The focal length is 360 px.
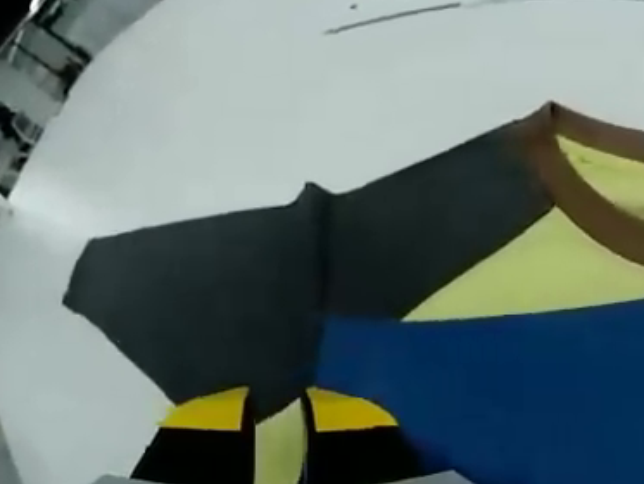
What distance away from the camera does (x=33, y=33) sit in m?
3.36

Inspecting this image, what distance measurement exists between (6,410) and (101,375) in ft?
1.13

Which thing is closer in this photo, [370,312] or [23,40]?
[370,312]

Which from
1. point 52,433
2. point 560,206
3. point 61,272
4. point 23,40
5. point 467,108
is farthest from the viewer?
point 23,40

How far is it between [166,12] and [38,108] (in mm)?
5204

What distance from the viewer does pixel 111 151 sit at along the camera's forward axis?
46.5cm

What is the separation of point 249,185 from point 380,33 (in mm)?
156

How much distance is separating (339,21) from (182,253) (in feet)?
0.79

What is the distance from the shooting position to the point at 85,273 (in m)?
0.34

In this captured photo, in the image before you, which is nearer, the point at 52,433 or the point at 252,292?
the point at 252,292

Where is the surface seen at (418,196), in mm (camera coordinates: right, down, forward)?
(47, -22, 173)

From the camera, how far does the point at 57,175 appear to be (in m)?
0.65

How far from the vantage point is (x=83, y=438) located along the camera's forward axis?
0.23 meters

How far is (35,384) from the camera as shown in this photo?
321 millimetres

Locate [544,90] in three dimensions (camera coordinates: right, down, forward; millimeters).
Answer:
(122, -78, 158)

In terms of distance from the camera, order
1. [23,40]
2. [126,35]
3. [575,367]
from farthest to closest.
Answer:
[23,40]
[126,35]
[575,367]

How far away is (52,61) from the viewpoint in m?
3.80

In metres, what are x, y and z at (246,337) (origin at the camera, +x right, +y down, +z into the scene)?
(-0.041, 0.053, 0.193)

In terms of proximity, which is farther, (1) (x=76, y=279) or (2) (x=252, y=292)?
(1) (x=76, y=279)

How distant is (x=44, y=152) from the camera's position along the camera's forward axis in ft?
3.18

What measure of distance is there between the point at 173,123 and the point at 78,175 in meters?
0.30

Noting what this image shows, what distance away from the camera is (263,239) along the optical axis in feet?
0.71

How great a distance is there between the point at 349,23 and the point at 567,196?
0.23 metres
